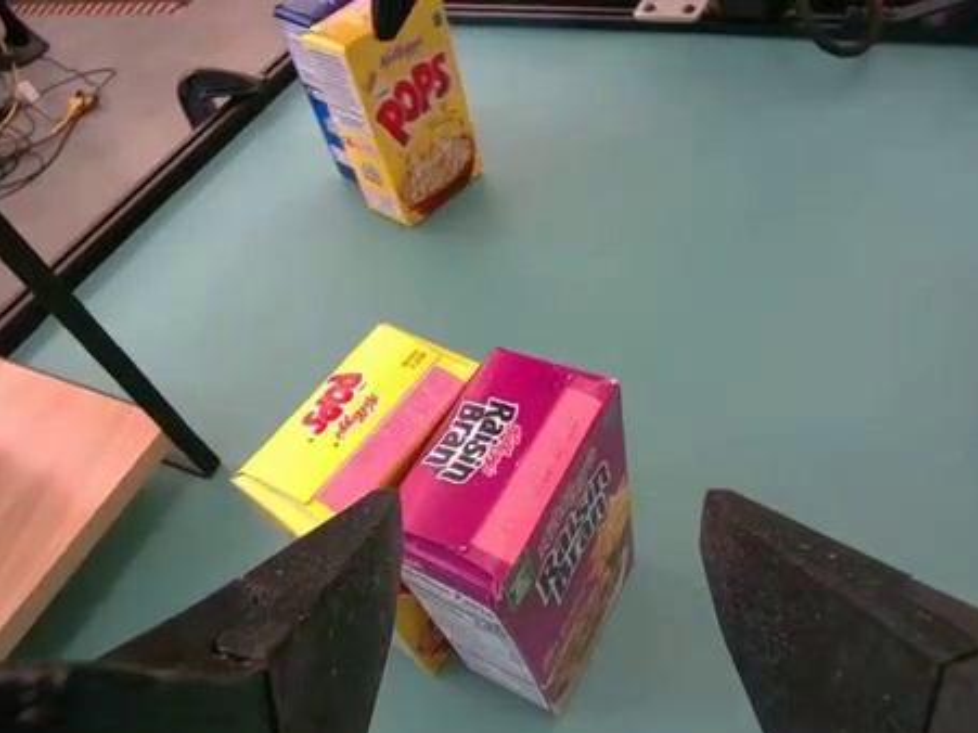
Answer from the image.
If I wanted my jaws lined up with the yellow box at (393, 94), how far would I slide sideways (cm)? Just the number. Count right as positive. -6.6
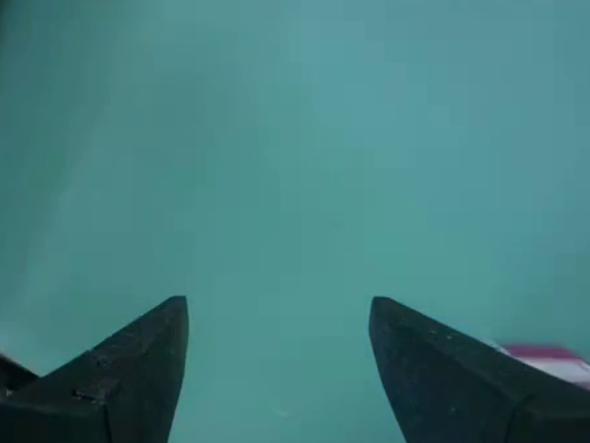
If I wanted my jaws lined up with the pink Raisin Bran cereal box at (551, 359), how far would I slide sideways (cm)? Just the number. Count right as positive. 16.9
